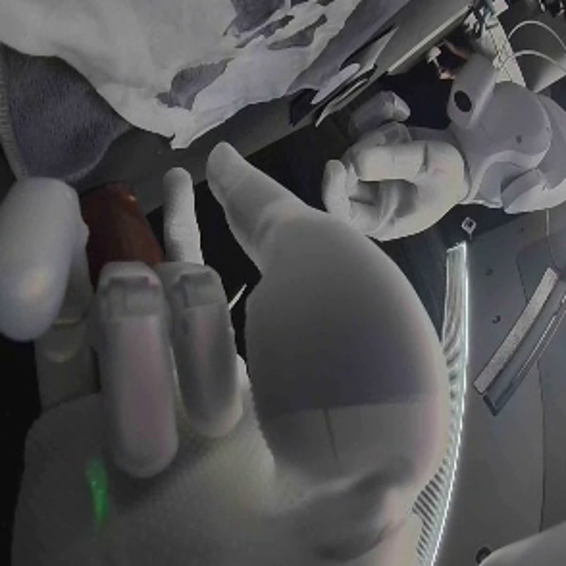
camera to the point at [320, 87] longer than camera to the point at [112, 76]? Yes
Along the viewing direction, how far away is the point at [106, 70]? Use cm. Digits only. 5.2
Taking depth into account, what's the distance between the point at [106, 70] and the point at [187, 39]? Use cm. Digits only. 3.8
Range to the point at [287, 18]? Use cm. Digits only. 11.4
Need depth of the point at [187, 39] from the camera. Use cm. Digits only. 7.5
